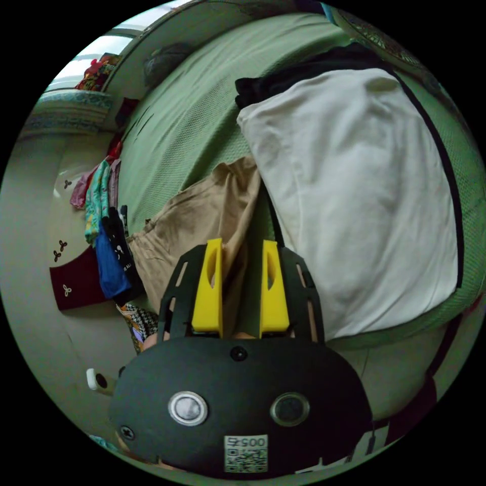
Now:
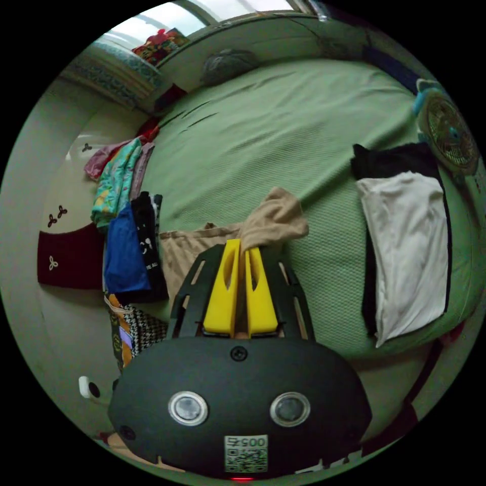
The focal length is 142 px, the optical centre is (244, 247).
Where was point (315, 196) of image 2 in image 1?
[204, 159]
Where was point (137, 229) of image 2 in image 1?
[110, 240]
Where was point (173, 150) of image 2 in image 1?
[130, 161]
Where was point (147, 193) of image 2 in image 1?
[112, 207]
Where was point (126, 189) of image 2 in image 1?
[105, 208]
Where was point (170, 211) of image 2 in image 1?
[131, 217]
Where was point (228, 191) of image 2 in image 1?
[155, 185]
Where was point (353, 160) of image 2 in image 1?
[237, 100]
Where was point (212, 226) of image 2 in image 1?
[149, 220]
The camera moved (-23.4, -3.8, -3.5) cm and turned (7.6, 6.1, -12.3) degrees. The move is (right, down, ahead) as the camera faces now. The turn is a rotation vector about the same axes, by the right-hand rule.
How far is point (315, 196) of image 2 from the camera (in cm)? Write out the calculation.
Match in image 1: (204, 159)
Lens distortion: too large to triangulate
Estimated depth ≈ 29.5 cm
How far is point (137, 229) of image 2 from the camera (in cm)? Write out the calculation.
Match in image 1: (110, 240)
Lens distortion: too large to triangulate
Estimated depth ≈ 44.1 cm
